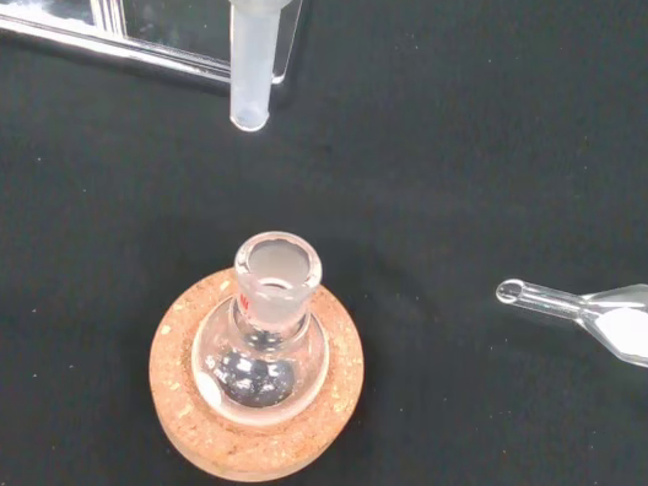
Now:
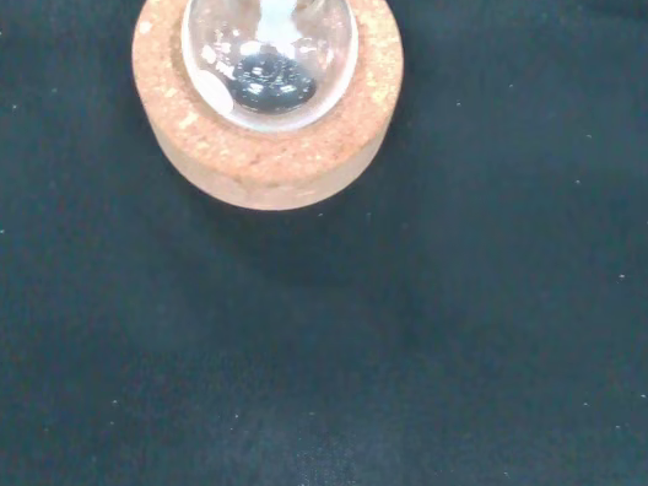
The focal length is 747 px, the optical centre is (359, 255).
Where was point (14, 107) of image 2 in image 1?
[34, 375]
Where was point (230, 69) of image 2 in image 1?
[224, 375]
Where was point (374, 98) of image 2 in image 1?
[336, 409]
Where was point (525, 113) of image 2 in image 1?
[456, 423]
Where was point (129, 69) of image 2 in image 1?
[139, 350]
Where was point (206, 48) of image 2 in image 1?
[209, 357]
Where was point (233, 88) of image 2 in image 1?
[224, 389]
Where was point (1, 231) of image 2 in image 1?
[2, 483]
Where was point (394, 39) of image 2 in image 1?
[358, 361]
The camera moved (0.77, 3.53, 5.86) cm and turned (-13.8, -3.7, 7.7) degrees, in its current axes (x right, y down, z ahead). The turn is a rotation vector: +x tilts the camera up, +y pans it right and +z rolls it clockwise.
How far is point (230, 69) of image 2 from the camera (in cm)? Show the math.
Match in image 1: (224, 375)
Lens distortion: small
Corrected for the turn = (224, 375) rotated by (13.8, 3.7, -7.7) degrees = (280, 208)
Parallax in y = 208 − 69 = 139 px
Pixels from centre = 208 − 255 = -47 px
Depth = (focal length × move down − pixels from centre × move ahead) / parallax = (747 × 3.53 − (-47) × 5.86) / 139 = (2636.91 − (-275.42)) / 139 = 2912.33 / 139 = 21.0 cm
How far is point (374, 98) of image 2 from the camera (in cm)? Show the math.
Match in image 1: (336, 409)
Lens distortion: small
Corrected for the turn = (336, 409) rotated by (13.8, 3.7, -7.7) degrees = (393, 226)
Parallax in y = 226 − 98 = 128 px
Pixels from centre = 226 − 255 = -29 px
Depth = (focal length × move down − pixels from centre × move ahead) / parallax = (747 × 3.53 − (-29) × 5.86) / 128 = (2636.91 − (-169.94)) / 128 = 2806.85 / 128 = 21.9 cm
